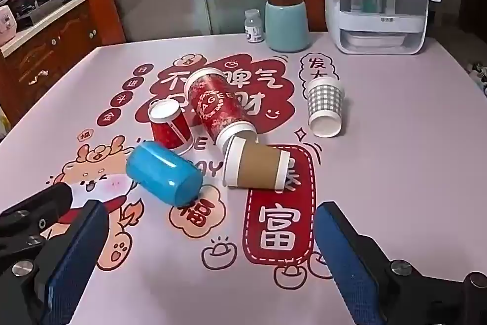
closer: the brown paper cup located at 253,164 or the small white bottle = the brown paper cup
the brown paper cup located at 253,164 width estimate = 85 mm
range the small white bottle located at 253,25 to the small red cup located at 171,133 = 444 mm
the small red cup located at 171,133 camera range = 490 mm
